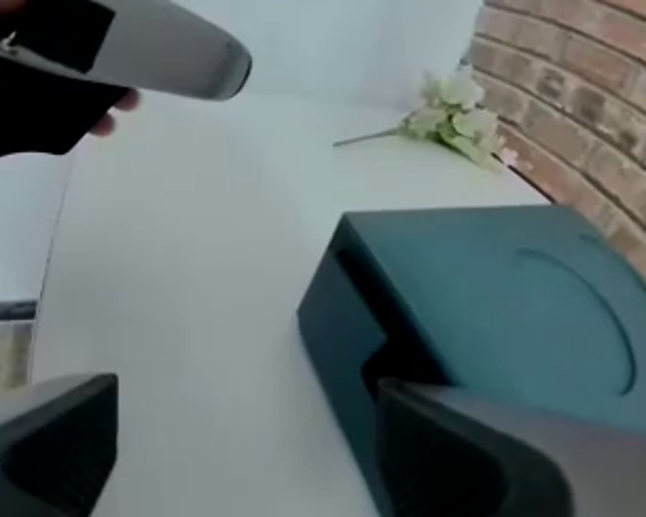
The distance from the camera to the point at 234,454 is 11.5 centimeters.
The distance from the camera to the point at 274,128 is 33.8 centimeters.
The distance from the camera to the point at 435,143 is 46.5 centimeters.
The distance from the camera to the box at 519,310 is 12.4 centimeters.
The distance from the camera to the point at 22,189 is 45.1 centimeters.
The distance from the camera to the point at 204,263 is 17.5 centimeters.
